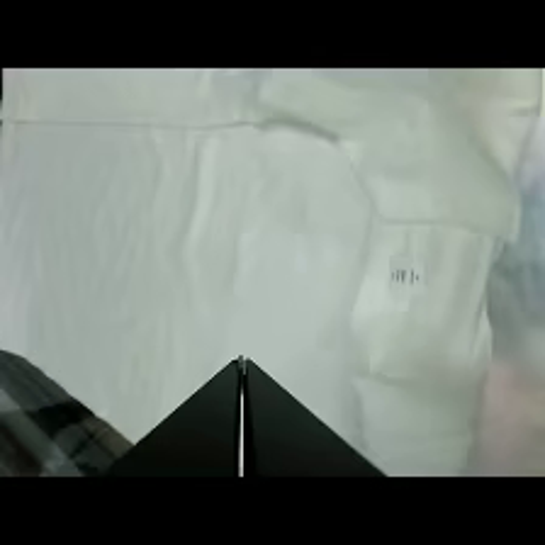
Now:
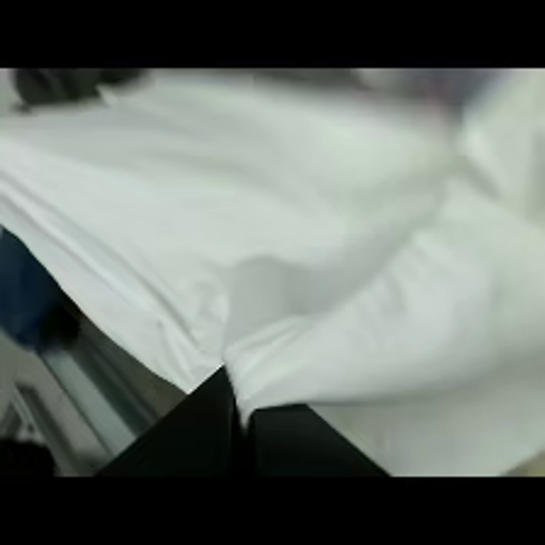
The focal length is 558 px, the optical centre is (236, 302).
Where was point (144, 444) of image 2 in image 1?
on the gripper
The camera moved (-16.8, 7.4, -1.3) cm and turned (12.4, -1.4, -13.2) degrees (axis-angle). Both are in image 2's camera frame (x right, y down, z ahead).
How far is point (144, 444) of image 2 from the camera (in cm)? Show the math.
Match in image 1: it moves with the camera, so can't triangulate
Depth ≈ 15.3 cm
